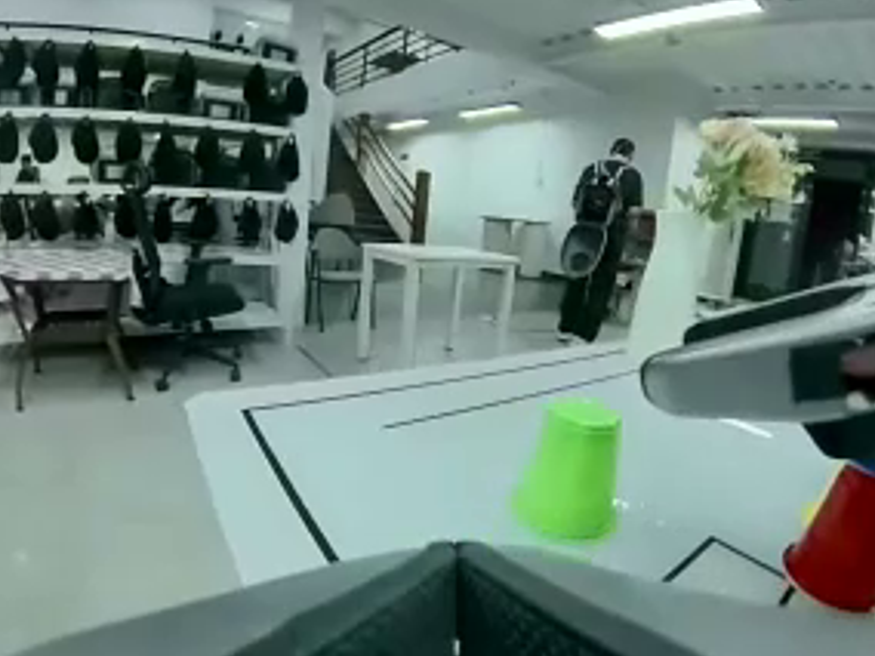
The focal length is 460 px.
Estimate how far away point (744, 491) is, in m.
0.334
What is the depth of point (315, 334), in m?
3.451
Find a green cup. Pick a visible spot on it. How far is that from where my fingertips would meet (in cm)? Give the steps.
Where the fingertips would meet: pixel (476, 528), depth ~ 11.0 cm
Green cup: pixel (571, 469), depth ~ 27.1 cm
Forward = object depth - fingertip depth = 27.1 - 11.0 = 16.1 cm
Right of the fingertips ~ 7.0 cm
Down from the fingertips ~ 4.1 cm
Straight-line distance = sqrt(forward**2 + right**2 + down**2) = sqrt(16.1**2 + 7.0**2 + 4.1**2) = 18.0 cm
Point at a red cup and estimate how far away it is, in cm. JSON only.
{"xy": [848, 540], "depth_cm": 20.5}
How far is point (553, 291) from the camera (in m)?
5.166
